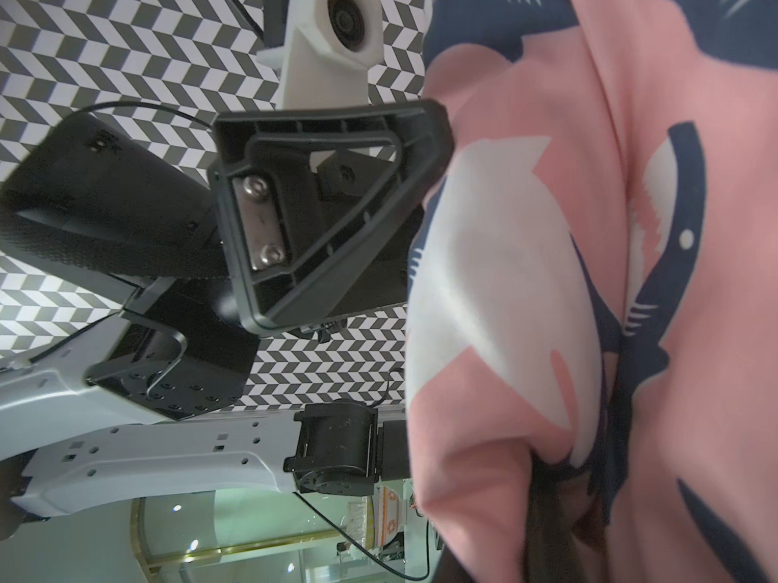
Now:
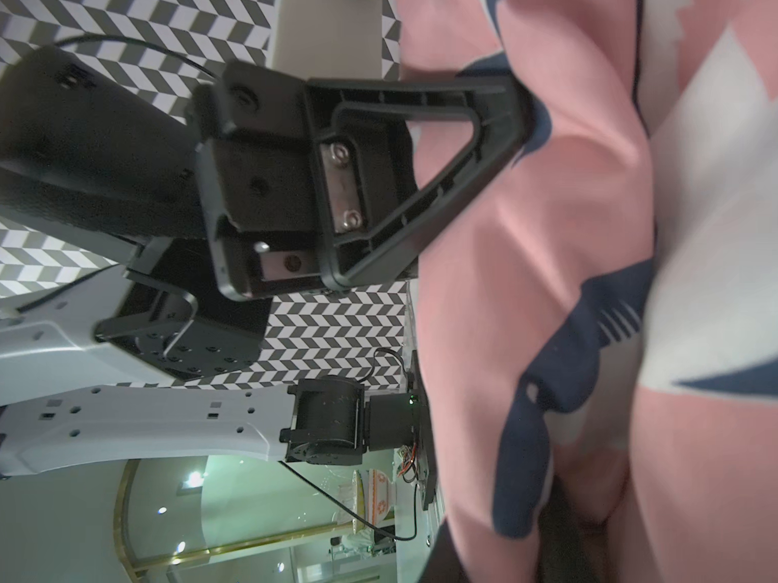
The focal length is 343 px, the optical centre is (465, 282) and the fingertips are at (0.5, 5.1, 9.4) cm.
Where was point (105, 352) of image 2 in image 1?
[97, 395]
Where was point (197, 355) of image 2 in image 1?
[180, 394]
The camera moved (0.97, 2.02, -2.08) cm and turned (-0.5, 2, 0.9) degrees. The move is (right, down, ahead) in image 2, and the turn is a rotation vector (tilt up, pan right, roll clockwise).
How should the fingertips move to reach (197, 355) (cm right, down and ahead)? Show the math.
In image 1: (180, 394)
Lens distortion: small
With the camera's turn undone = (180, 394) rotated by (0.5, -2, -0.9) degrees = (162, 399)
Parallax in y = 399 - 355 = 44 px
Pixels from centre = 399 - 282 = 117 px
Depth = (focal length * move down - pixels from centre * move ahead) / parallax = (343 * 2.02 - 117 * (-2.08)) / 44 = (692.86 - (-243.36)) / 44 = 936.22 / 44 = 21.3 cm
Right of the camera: about -16.7 cm
Down from the camera: about 4.3 cm
Offset = (right, down, depth) - fingertips = (-16.7, 4.3, 21.3) - (0.5, 5.1, 9.4) = (-17.2, -0.8, 11.9) cm
Between the fingers? no
